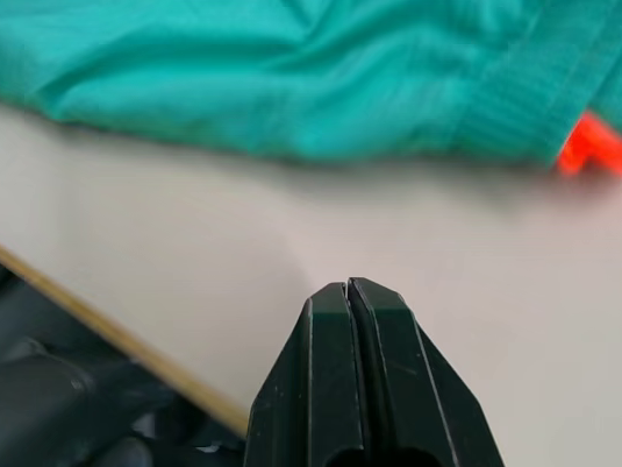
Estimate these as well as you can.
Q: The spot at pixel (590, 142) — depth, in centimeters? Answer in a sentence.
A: The camera sees the spot at pixel (590, 142) at a depth of 11.7 centimeters.
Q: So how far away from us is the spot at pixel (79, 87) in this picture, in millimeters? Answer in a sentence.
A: The camera sees the spot at pixel (79, 87) at a depth of 193 millimeters.
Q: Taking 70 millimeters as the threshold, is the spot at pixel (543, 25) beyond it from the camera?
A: Yes.
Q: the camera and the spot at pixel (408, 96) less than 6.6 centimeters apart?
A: No.
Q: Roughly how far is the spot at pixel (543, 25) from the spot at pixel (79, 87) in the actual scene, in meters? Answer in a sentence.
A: The real-world distance between the spot at pixel (543, 25) and the spot at pixel (79, 87) is approximately 0.175 meters.
